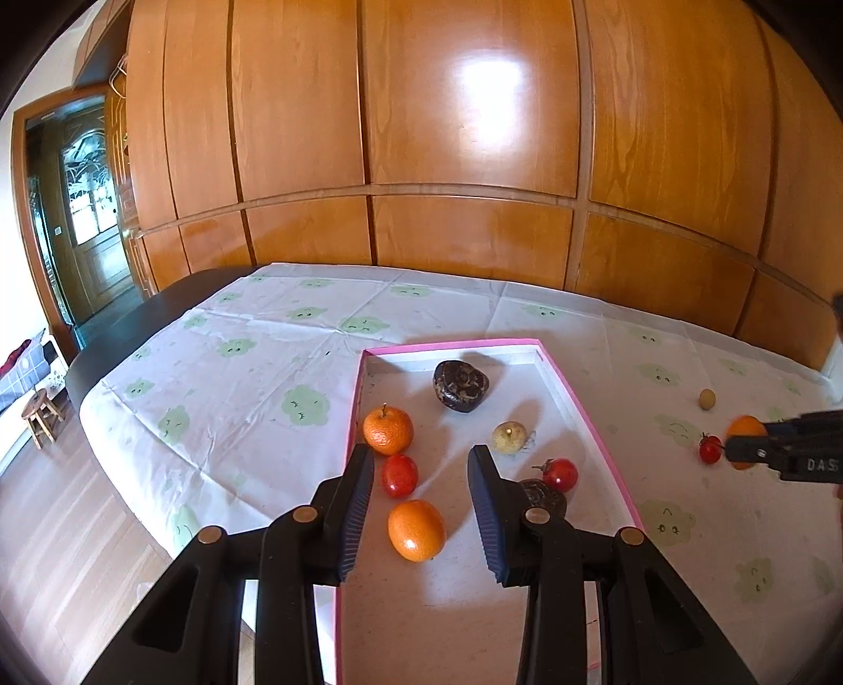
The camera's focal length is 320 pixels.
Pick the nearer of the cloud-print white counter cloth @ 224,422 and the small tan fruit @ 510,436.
The small tan fruit is closest.
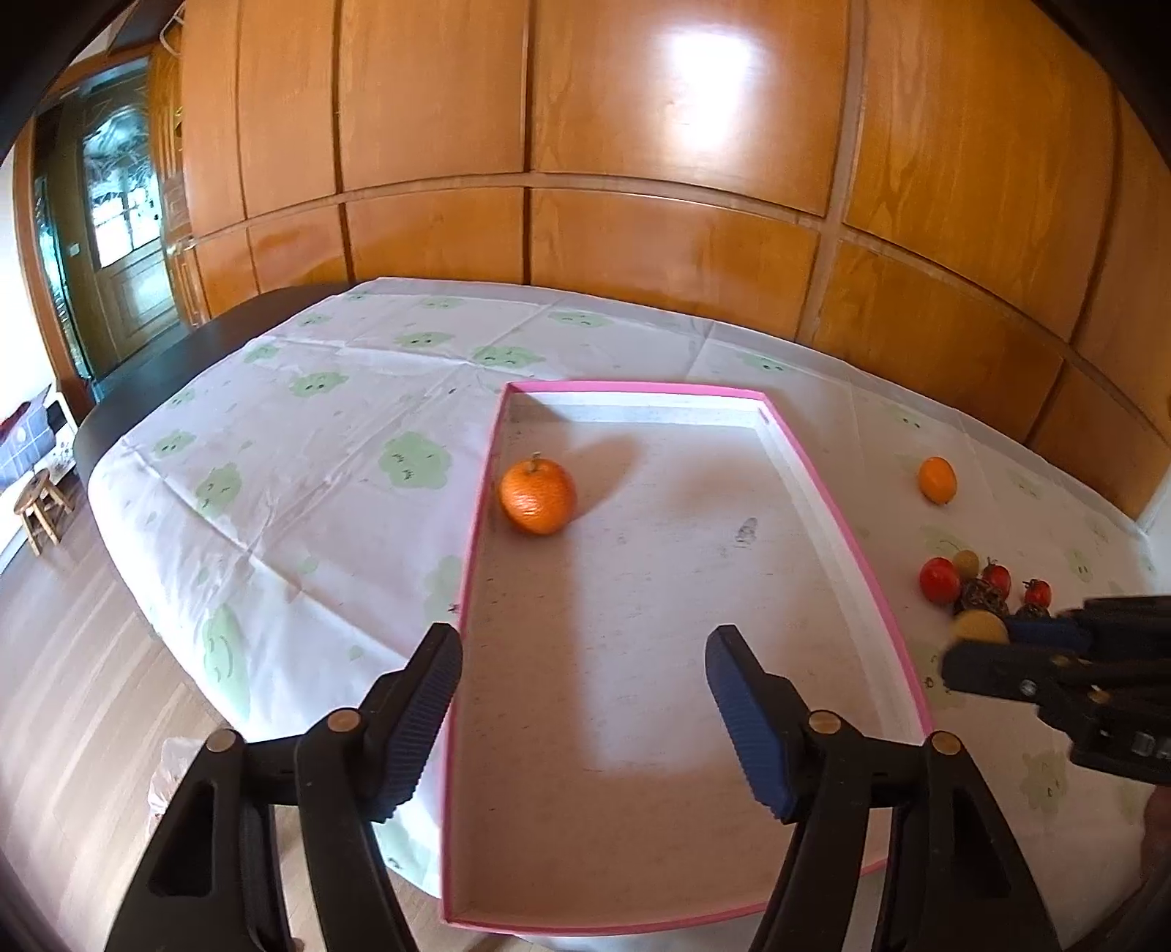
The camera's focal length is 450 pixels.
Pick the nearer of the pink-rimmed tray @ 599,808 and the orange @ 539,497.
The pink-rimmed tray is closest.
